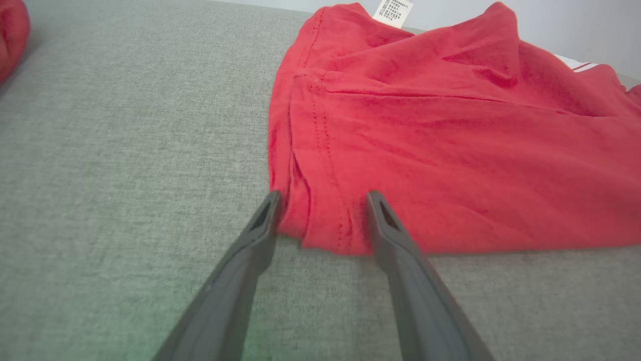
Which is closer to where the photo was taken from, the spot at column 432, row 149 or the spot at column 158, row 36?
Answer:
spot at column 432, row 149
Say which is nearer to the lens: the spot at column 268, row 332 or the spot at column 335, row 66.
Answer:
spot at column 268, row 332
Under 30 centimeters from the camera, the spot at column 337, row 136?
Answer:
Yes.
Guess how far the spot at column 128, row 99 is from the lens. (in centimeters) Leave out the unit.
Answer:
13.2
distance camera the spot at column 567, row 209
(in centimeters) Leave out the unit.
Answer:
12.5
